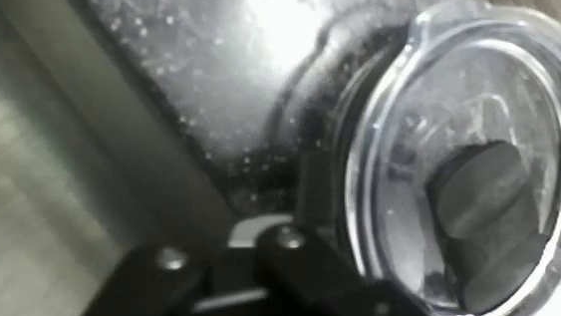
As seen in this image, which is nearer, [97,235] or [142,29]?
[142,29]

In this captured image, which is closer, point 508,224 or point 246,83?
point 246,83

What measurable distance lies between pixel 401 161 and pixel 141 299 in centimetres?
7.9

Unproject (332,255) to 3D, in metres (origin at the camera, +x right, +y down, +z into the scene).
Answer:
(0.008, 0.016, 0.118)

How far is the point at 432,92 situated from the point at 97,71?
77mm

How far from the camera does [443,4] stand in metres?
0.171

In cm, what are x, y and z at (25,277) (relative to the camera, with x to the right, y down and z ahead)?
(-9.2, 4.3, 28.1)

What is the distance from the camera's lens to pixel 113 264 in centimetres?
29.4

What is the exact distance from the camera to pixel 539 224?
7.56 inches

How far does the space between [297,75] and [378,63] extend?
0.063 ft

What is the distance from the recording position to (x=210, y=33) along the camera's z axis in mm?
149

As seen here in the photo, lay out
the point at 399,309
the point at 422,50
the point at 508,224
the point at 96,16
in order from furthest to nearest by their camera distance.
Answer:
the point at 508,224 > the point at 422,50 > the point at 96,16 > the point at 399,309

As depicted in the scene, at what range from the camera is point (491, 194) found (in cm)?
17.9

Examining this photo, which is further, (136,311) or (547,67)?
(547,67)

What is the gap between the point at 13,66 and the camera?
0.256m

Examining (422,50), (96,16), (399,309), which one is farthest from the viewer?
(422,50)

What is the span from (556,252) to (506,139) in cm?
3.3

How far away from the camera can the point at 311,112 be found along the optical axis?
0.163 metres

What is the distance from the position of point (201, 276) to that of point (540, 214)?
0.373 ft

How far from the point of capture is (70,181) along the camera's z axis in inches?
10.97

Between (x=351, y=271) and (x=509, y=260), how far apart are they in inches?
3.47

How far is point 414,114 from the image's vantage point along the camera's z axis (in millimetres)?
169

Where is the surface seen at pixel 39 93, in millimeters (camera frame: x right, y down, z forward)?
(-82, -23, 260)
